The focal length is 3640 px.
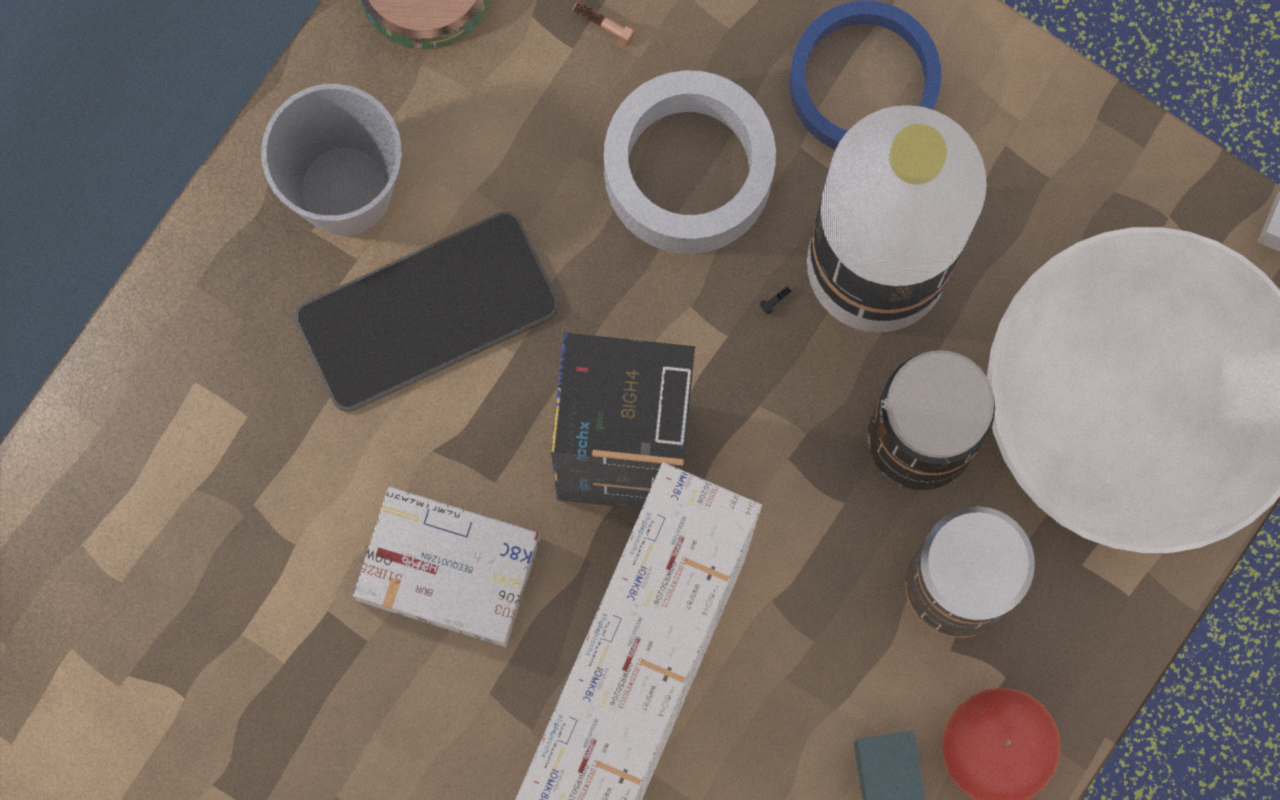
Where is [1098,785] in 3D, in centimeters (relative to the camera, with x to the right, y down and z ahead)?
(39.2, 32.9, 310.8)

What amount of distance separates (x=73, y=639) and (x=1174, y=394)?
2.267 feet

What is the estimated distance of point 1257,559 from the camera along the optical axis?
313.9cm

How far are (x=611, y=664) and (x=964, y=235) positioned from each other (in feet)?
1.033

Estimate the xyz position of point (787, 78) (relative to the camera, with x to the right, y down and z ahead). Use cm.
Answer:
(9.2, -20.1, 227.3)

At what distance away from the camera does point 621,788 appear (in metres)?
1.927

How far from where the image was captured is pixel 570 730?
193.1cm

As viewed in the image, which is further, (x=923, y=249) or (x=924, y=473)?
(x=924, y=473)

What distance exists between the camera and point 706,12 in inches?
89.74

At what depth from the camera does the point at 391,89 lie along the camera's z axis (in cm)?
227.0

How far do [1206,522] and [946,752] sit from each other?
0.211 metres

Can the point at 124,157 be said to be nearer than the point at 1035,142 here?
No

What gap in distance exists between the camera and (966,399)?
2.098 meters

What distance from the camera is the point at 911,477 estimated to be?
2183mm

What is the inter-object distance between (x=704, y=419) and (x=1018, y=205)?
238mm

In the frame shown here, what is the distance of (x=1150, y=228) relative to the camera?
218.1cm

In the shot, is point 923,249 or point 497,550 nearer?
point 923,249
